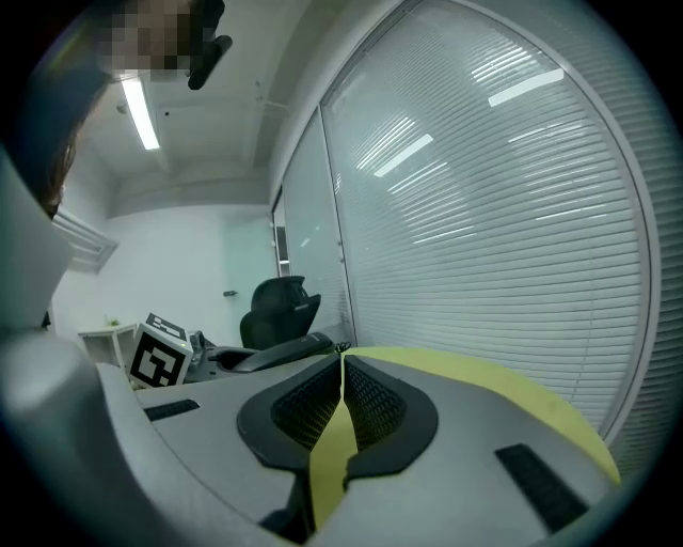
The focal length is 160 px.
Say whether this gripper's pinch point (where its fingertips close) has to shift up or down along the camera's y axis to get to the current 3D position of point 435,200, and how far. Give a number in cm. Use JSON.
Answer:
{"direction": "up", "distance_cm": 27.7}

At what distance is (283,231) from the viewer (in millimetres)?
2581

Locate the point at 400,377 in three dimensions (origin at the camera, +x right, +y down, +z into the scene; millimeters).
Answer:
(29, 53, 70)

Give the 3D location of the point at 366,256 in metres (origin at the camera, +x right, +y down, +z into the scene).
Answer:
(0.107, -0.074, 0.733)

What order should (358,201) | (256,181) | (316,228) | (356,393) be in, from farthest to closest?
(256,181)
(316,228)
(358,201)
(356,393)

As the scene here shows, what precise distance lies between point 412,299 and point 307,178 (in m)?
1.19

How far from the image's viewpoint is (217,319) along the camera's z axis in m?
2.04

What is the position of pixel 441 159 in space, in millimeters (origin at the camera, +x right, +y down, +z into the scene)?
(299, -346, 388)

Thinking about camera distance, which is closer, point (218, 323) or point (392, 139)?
point (392, 139)

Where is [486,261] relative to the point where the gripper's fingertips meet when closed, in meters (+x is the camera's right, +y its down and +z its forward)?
(0.379, -0.084, 0.233)

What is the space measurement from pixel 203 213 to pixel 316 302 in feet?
8.52

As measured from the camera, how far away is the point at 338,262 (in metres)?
0.93

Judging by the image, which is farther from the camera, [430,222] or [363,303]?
[363,303]

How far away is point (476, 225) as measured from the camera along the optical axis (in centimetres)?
34.8

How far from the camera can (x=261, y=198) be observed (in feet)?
8.11

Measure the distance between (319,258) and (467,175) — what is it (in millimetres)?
949

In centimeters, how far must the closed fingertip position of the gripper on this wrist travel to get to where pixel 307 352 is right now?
14.3

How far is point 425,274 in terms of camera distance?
1.644 feet

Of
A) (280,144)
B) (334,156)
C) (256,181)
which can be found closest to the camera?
(334,156)

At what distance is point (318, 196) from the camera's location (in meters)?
1.05

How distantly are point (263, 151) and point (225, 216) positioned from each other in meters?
1.31

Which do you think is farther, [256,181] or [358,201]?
[256,181]

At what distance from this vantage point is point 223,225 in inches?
84.79

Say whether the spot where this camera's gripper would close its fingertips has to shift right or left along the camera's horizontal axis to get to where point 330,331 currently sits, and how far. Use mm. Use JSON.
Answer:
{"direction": "left", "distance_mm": 86}

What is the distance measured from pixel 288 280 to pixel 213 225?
2.35 m

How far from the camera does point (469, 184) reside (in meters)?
0.34

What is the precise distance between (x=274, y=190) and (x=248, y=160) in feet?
3.31
